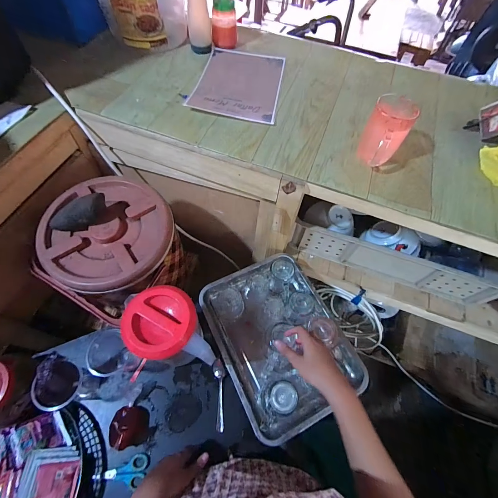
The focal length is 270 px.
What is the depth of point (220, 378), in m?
0.616
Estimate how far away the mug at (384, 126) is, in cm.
54.5
